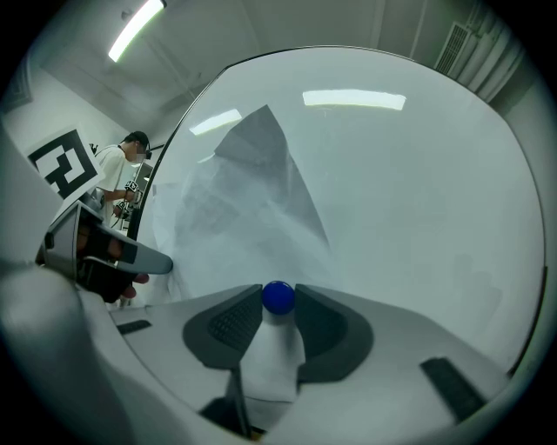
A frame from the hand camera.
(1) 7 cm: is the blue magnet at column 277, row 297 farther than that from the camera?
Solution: yes
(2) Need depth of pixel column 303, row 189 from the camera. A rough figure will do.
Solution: Close to 12 cm.
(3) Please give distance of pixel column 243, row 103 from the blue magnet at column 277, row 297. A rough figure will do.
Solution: Around 29 cm, point to point.
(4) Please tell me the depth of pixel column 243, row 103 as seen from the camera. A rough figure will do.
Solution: That's 18 cm.
